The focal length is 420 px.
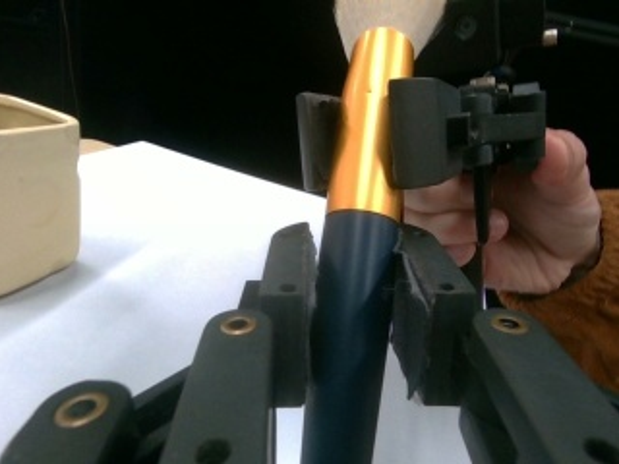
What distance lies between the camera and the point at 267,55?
97.0 centimetres

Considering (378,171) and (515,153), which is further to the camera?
(515,153)

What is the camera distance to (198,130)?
3.601ft

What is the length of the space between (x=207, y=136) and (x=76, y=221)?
83.5 centimetres

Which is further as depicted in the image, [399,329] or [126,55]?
[126,55]

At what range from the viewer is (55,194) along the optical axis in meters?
0.27

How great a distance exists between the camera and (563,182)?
0.16 metres

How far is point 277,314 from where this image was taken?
0.242ft

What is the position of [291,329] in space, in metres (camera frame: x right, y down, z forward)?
(-0.003, 0.017, 0.074)

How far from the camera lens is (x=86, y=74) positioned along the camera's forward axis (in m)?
1.20

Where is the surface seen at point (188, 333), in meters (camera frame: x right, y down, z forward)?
(-0.080, 0.067, 0.277)

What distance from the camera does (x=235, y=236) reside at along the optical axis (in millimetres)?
414

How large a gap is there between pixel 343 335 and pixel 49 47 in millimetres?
1371

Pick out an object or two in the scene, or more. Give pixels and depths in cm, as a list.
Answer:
- blue handle [354,319]: 8.4 cm

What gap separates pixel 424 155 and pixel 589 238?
0.543 feet

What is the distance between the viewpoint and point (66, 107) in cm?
121.1

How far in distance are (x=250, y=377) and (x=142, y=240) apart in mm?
341

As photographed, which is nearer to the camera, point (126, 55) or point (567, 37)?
point (567, 37)
